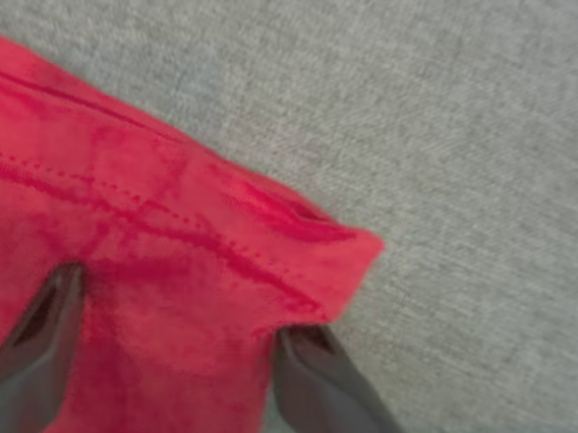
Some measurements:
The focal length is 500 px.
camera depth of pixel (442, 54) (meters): 0.11
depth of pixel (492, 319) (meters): 0.10
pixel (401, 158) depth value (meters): 0.10
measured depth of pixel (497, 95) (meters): 0.11
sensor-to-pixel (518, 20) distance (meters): 0.11
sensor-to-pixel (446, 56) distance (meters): 0.11
